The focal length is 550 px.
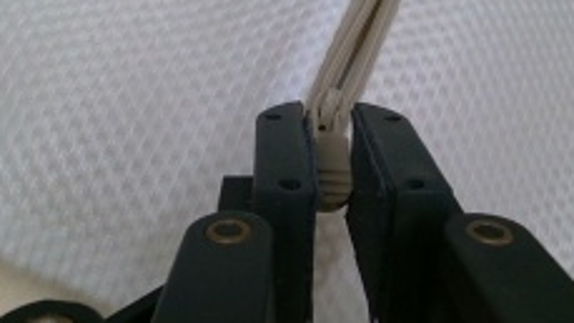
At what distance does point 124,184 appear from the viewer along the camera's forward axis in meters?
0.137

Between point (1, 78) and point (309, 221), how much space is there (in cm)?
10.3

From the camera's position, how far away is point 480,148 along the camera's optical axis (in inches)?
6.07

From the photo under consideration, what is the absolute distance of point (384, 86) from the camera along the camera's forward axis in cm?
15.5

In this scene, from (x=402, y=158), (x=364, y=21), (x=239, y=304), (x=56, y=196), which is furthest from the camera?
(x=364, y=21)

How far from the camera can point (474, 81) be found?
0.527ft

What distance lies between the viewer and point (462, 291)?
69 millimetres

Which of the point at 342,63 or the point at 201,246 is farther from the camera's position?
the point at 342,63

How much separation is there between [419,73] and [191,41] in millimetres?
66

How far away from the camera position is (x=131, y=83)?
146 millimetres

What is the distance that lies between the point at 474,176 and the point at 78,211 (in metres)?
0.105

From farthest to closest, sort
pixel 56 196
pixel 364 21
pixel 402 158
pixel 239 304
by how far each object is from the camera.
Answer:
pixel 364 21 → pixel 56 196 → pixel 402 158 → pixel 239 304

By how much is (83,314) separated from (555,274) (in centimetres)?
5.6

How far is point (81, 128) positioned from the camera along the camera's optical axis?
14.0 cm

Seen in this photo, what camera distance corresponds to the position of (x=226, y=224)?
77 mm

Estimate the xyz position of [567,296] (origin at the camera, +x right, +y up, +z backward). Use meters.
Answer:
(0.032, -0.015, -0.061)

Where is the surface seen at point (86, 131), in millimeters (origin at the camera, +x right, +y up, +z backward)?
(-52, 8, -140)

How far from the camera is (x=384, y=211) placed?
0.269 feet

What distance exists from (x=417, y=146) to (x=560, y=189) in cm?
8.3

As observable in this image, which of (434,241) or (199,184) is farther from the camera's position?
(199,184)

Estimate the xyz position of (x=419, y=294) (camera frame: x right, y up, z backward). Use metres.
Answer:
(0.020, -0.020, -0.083)
